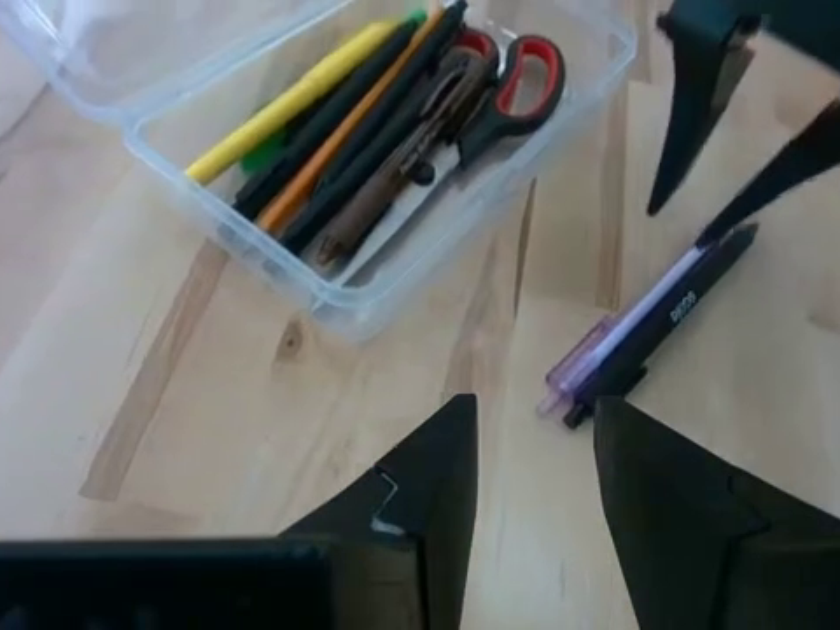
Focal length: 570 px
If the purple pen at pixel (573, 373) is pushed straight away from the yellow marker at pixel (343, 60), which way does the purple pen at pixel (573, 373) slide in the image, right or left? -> right
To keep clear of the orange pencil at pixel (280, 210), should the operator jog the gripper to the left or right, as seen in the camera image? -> right
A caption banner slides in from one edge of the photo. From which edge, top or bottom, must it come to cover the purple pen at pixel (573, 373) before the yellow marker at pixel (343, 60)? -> bottom
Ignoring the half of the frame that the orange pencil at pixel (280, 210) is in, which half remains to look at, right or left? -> right
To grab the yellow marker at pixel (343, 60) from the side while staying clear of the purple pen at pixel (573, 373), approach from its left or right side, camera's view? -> left
